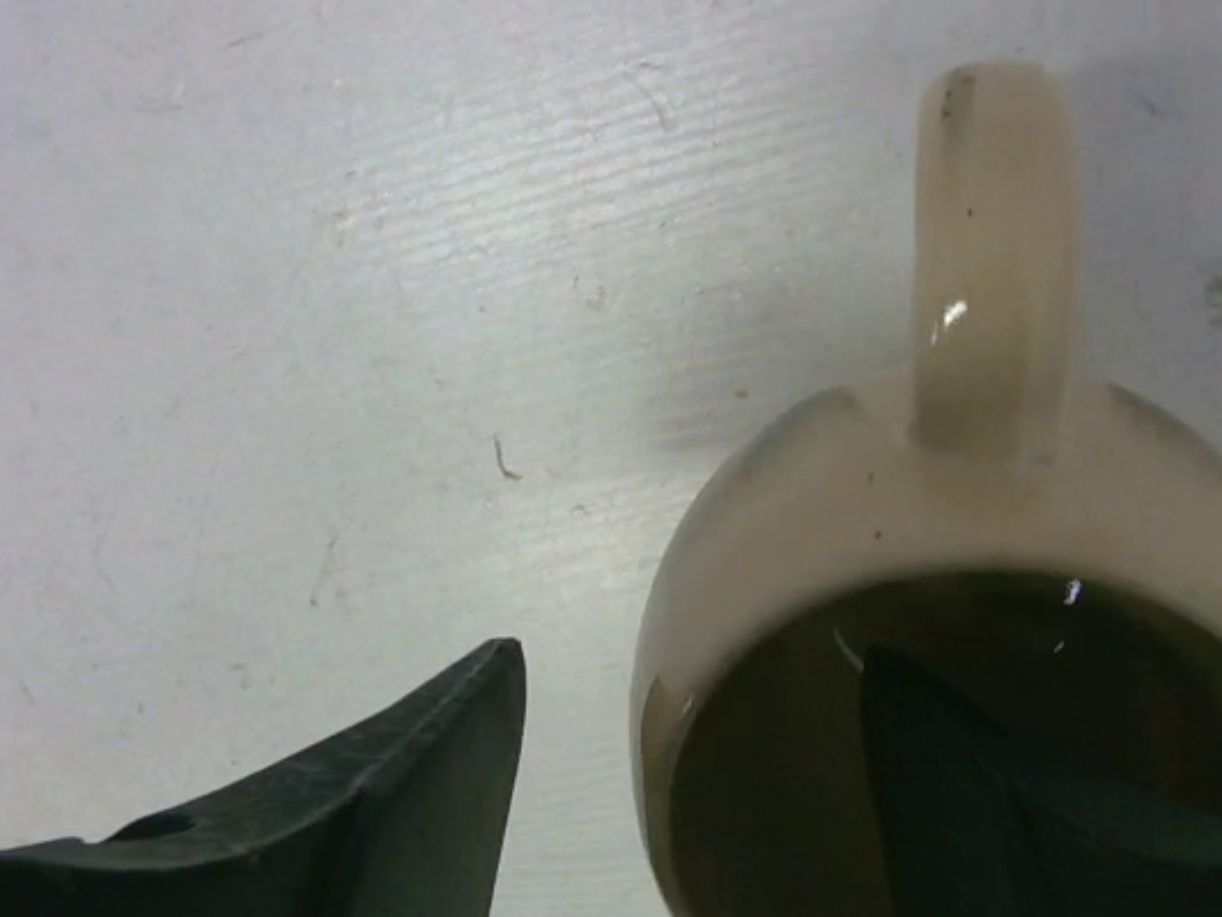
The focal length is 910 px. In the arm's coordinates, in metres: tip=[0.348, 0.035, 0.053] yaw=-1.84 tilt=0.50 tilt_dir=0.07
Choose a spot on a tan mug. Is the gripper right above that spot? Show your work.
Tan mug: at (986, 511)
Spot straight below the gripper: (691, 662)
Offset right in the image ≈ 0.038 m
Offset up in the image ≈ 0.043 m
Image right, in the arm's axes = (cos(yaw), sin(yaw)) = (cos(-1.84), sin(-1.84)) = (-0.266, -0.964)
Image up, in the arm's axes = (-sin(yaw), cos(yaw)) = (0.964, -0.266)
Move = offset right · image right + offset up · image up = 0.038 · (-0.266, -0.964) + 0.043 · (0.964, -0.266) = (0.031, -0.048) m
Goal = tip + move = (0.348, 0.035) + (0.031, -0.048) = (0.379, -0.013) m
Distance to move = √(0.031² + (-0.048)²) = 0.057 m
Lined up (within 0.02 m)? 0.057 ≥ 0.02, so no
